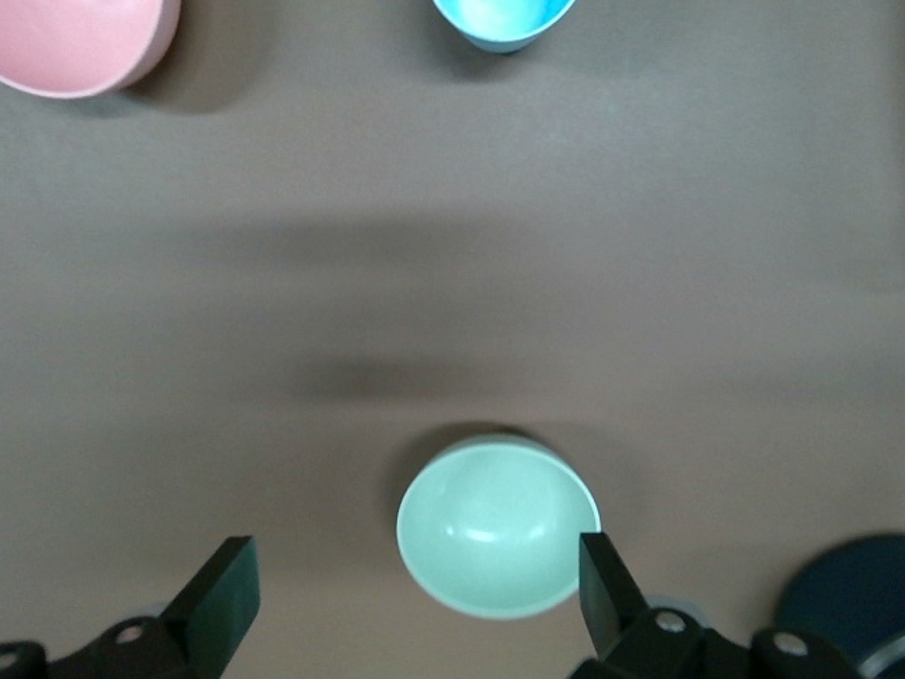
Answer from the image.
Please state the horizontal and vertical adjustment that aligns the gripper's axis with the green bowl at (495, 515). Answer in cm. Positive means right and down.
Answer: [4.3, 9.8]
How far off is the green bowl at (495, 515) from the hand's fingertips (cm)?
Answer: 25.8
